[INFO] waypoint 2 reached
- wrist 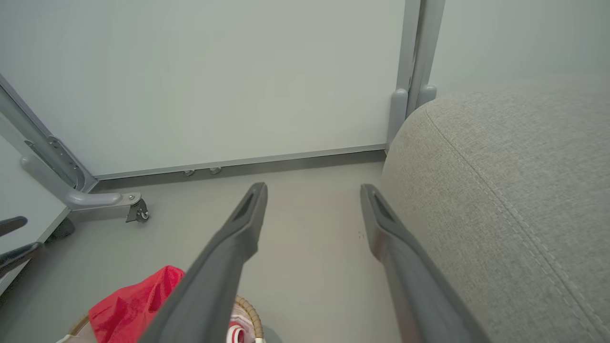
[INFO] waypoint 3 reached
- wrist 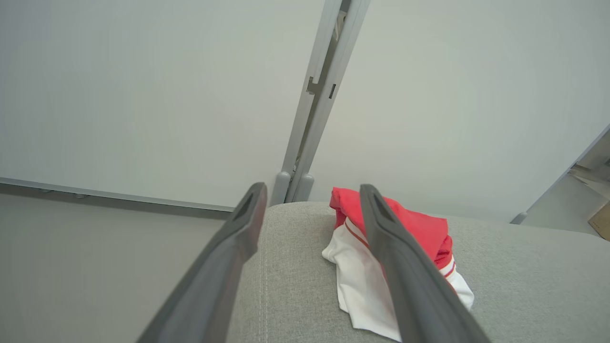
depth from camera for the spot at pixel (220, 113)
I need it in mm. 545
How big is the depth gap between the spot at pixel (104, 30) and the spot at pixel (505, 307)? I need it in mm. 132
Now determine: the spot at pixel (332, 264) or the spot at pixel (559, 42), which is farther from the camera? spot at pixel (559, 42)
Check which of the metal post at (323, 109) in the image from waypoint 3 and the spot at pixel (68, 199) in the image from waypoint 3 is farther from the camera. spot at pixel (68, 199) in the image from waypoint 3
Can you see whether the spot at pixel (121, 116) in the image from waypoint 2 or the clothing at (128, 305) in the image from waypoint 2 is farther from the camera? spot at pixel (121, 116) in the image from waypoint 2
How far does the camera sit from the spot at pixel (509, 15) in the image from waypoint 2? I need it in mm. 446
